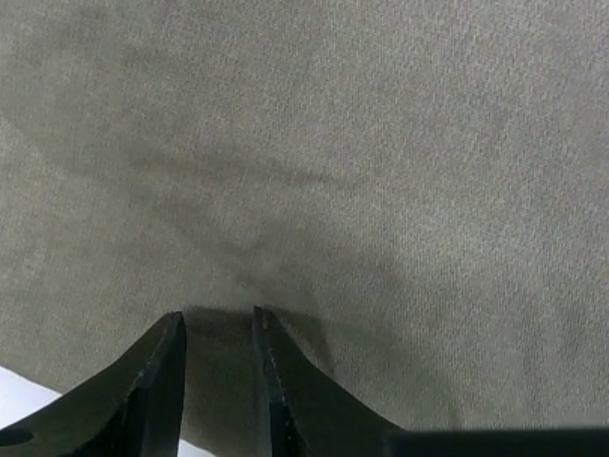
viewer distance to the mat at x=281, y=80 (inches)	5.1
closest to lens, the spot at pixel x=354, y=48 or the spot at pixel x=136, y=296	spot at pixel x=354, y=48
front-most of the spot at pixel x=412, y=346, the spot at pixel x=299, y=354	spot at pixel x=299, y=354
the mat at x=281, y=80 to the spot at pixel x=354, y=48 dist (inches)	0.6
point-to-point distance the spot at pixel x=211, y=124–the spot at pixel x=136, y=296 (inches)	1.9
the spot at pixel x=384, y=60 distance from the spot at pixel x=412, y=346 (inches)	2.6
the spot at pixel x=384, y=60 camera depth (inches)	5.0
